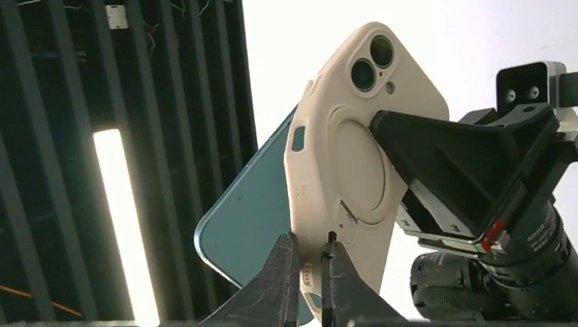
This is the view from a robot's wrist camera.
What's the depth of point (190,56) in this frame in feet? Roughly 7.1 ft.
depth from camera for point (123,190)
Answer in feet. Roughly 6.2 ft.
Identify the one closer to the camera: point (442,74) or point (18,319). Point (442,74).
What's the range from the camera to point (98,299) in feet? Roughly 6.4 ft.
depth from camera for point (65,218)
Answer in feet. Roughly 6.0 ft.
